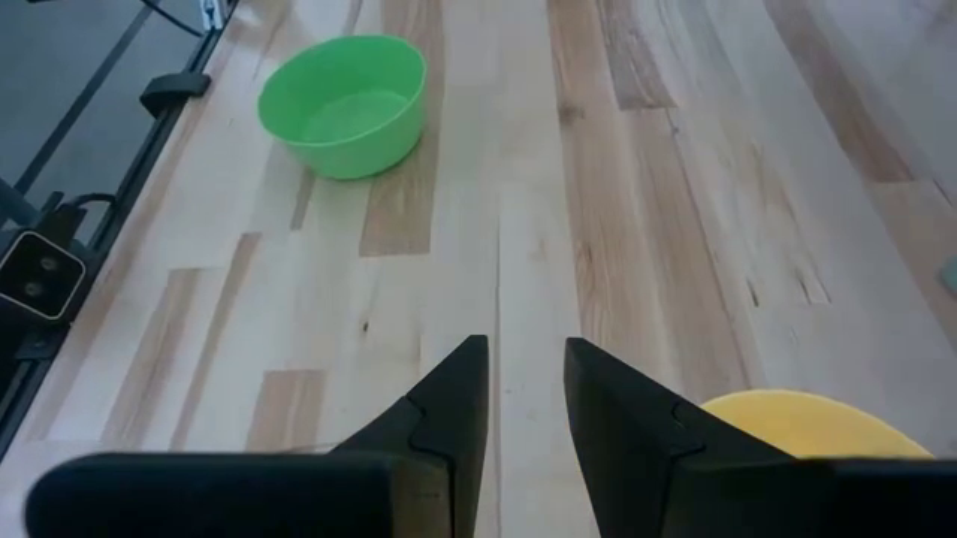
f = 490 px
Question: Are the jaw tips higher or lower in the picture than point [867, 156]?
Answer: In the picture, the jaw tips appear lower than point [867, 156].

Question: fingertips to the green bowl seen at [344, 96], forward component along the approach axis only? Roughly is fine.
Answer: The green bowl seen at [344, 96] is 32 centimeters ahead.

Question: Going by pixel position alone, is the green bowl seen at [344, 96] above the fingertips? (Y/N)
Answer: Y.

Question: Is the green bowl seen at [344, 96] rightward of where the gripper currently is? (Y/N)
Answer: N

